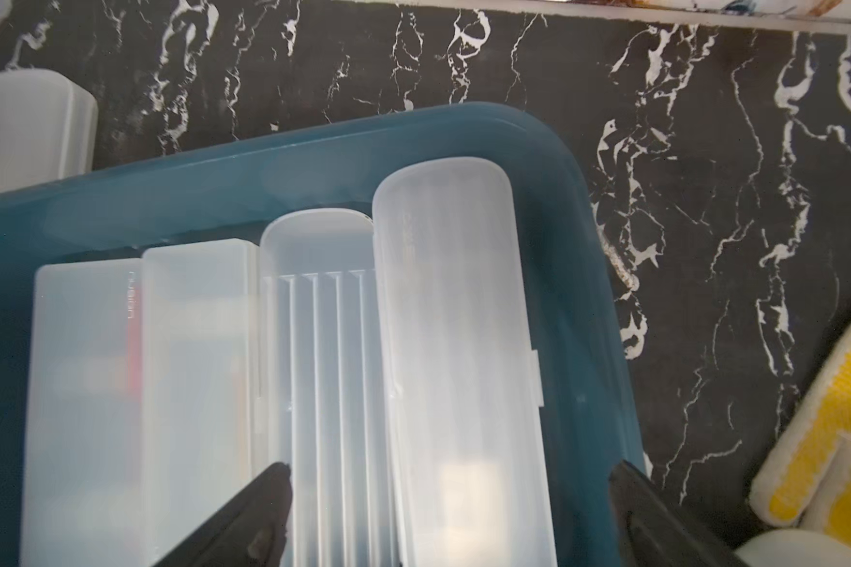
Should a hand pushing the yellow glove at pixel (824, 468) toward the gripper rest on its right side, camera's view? yes
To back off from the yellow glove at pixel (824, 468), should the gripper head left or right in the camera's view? left
